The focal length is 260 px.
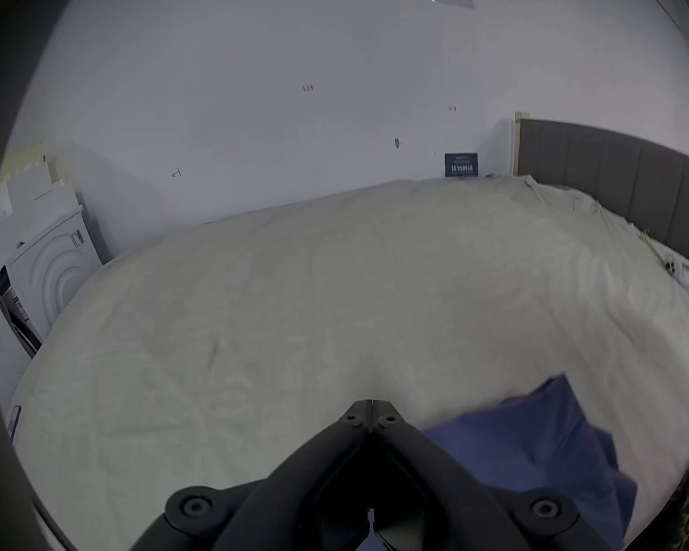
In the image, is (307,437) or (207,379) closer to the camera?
(307,437)

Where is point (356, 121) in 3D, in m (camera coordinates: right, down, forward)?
(0.036, -0.640, 0.941)

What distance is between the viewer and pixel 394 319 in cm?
33.5

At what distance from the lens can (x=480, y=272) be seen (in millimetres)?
391

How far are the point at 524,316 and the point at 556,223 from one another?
1.338 ft

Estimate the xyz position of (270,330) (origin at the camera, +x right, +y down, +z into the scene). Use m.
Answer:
(-0.107, 0.078, 0.351)

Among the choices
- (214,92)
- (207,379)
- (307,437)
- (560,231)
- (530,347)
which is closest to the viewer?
(307,437)

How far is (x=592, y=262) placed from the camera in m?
0.35

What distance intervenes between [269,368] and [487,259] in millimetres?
404

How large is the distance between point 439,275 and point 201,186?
108.0 cm

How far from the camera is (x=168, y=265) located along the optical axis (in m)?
0.65

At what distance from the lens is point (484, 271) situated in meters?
0.39

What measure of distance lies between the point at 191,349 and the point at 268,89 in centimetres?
99.7

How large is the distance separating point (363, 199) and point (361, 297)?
0.55 metres

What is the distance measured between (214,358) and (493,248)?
52.6 cm

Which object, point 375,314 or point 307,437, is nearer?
point 307,437

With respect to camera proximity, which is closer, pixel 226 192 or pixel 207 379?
pixel 207 379

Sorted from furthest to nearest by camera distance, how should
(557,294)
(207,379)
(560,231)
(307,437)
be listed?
(560,231)
(557,294)
(207,379)
(307,437)

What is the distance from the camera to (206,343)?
1.135 ft

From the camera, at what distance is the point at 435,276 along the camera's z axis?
400 millimetres

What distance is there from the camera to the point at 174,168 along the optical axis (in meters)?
0.94

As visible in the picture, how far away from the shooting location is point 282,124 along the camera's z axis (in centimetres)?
92.1

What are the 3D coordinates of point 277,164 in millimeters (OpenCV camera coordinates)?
(-290, -469, 1001)
